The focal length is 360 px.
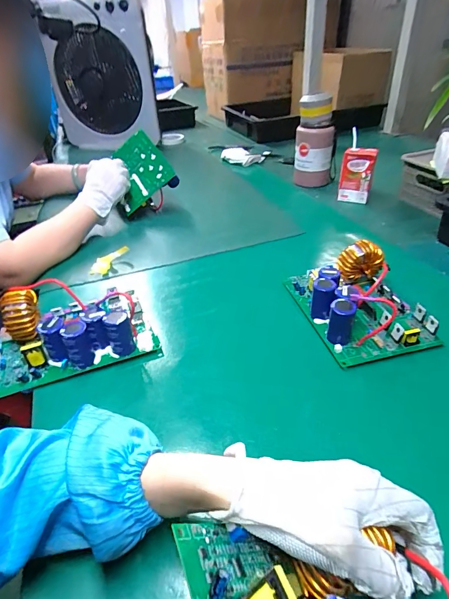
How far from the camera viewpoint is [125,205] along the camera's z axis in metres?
0.790

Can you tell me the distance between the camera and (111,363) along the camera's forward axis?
0.443 m

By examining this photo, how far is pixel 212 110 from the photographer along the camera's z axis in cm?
230.7

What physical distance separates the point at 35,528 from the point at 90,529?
5.4cm

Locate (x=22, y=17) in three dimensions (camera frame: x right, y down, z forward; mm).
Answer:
(-425, -592, 750)

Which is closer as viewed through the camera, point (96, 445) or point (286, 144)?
point (96, 445)

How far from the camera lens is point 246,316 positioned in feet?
1.818

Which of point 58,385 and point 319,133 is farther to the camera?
point 319,133

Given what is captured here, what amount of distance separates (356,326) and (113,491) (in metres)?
0.358

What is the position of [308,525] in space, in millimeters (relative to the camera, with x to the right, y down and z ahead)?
(48, 128, 203)

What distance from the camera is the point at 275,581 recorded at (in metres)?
0.181

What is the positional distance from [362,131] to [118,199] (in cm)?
95.7

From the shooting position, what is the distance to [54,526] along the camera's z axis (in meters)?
0.261

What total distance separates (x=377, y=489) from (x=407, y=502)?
23 mm

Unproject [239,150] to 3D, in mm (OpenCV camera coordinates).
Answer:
(48, -476, 1144)

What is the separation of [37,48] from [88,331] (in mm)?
767

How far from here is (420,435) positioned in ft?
1.616

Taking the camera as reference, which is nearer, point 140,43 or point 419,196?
point 419,196

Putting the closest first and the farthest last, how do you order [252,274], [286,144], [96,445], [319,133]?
[96,445] → [252,274] → [319,133] → [286,144]

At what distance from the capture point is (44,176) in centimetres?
95.4

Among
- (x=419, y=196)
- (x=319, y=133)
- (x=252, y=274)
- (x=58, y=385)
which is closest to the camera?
(x=58, y=385)

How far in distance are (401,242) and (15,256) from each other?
0.721m

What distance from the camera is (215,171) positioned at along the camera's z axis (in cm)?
120.3
